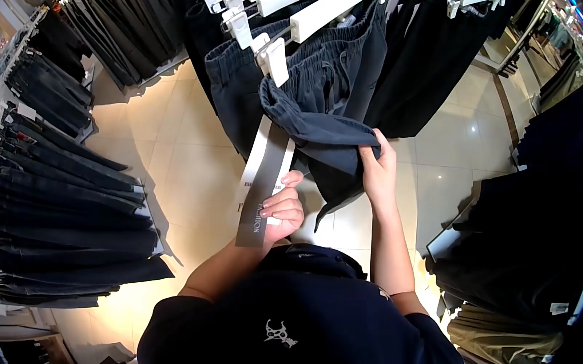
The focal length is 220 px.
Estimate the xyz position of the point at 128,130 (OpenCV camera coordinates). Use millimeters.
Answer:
(-1450, -422, 1570)

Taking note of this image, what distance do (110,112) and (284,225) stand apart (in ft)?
7.588

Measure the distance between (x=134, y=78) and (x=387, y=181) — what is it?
2001 millimetres

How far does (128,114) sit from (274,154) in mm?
2055

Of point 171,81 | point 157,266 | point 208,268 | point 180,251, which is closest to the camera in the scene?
point 208,268

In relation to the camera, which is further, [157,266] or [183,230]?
[183,230]

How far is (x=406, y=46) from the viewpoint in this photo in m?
0.447

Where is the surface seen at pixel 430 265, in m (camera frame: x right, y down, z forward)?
(0.926, 0.582, 1.208)

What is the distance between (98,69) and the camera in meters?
1.666

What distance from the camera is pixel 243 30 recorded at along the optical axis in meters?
0.230

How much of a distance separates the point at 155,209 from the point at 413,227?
5.891 ft

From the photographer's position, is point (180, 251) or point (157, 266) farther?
point (180, 251)

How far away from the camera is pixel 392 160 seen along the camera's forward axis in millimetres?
298

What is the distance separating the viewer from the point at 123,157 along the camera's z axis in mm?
1523

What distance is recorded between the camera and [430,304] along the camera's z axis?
1.227 m

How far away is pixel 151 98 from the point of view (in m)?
1.598

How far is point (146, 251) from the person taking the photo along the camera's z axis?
1236 mm

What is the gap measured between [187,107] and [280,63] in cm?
158.9

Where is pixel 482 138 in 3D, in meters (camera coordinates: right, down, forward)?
(1.657, -0.301, 1.373)

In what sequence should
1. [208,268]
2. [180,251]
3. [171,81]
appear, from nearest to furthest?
[208,268], [180,251], [171,81]

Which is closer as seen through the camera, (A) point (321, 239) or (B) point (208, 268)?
(B) point (208, 268)

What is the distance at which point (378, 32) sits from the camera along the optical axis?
1.119 feet

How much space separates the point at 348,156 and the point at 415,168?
53.38 inches
